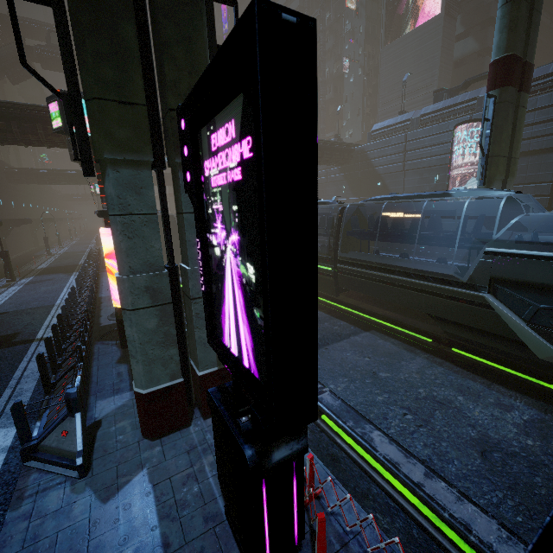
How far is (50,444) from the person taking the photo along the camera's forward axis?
18.2 feet

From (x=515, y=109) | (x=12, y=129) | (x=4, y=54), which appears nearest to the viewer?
(x=515, y=109)

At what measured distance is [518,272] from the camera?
7.98 metres

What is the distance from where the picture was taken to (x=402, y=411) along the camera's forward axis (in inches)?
317

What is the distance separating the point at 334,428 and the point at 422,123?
30.5 metres

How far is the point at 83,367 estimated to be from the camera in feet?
25.5

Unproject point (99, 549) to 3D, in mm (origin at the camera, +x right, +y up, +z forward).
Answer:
(-2594, -4014, 4059)

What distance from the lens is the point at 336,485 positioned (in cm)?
488

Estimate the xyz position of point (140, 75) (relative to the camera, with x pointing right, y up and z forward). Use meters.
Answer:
(-2.30, 3.40, 4.68)

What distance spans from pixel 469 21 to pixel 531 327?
44.7 metres

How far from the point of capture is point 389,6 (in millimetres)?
42500

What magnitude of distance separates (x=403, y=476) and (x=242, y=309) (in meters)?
5.10

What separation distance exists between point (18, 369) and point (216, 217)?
1037 cm

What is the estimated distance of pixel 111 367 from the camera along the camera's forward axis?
8.95 m

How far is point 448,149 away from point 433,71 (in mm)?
18572

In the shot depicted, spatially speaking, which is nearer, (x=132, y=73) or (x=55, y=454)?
(x=132, y=73)

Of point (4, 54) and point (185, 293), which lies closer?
point (185, 293)

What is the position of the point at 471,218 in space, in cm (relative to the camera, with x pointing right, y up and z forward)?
(1712, 513, 2430)

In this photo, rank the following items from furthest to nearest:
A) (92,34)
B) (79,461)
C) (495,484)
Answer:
(495,484)
(79,461)
(92,34)

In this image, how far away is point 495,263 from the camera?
8.43m

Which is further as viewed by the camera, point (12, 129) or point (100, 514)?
point (12, 129)

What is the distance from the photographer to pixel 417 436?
282 inches

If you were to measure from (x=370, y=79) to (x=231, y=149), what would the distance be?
56.6 metres
